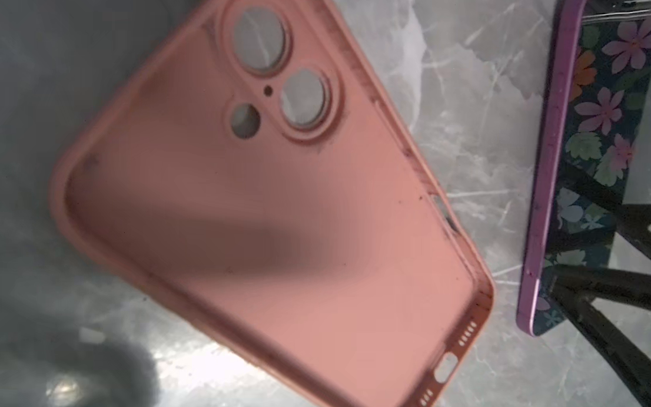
Seen from the camera, the spot at column 69, row 29 lies at a depth of 77 mm.
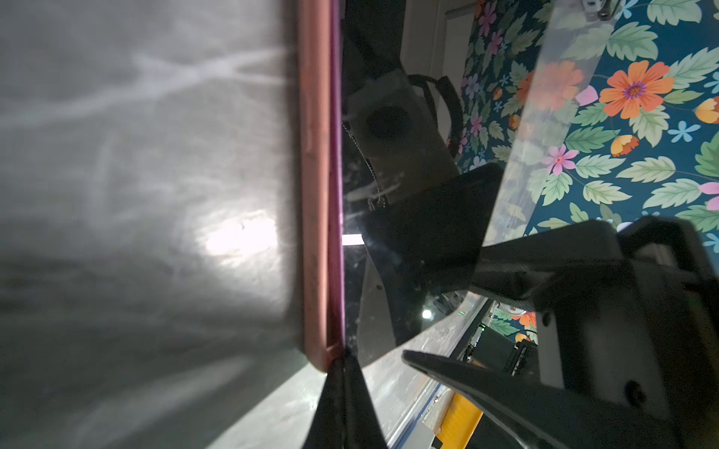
Seen from the camera, the spot at column 605, row 151 lies at a depth of 510 mm.
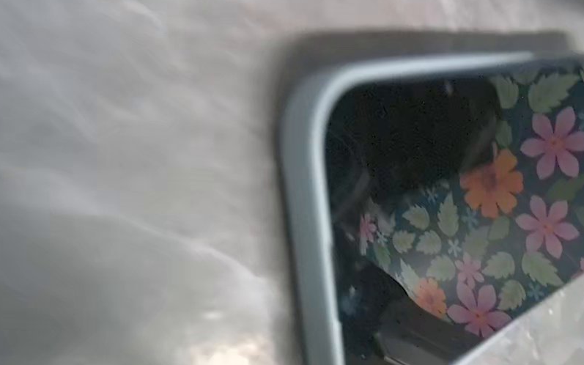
Seen from the camera, the spot at column 261, row 24 lies at a depth of 99 mm.
